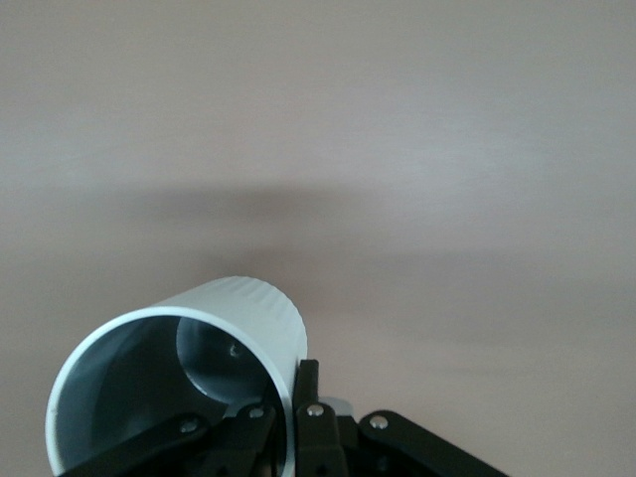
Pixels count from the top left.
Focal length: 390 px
| point (218,120) range from camera | 33cm |
| point (175,211) z-depth | 34cm |
| less depth (point (502,423) vs point (395,20)) | point (395,20) |
| point (107,420) distance from viewpoint | 16cm |
| viewer distance to point (350,198) | 33cm |
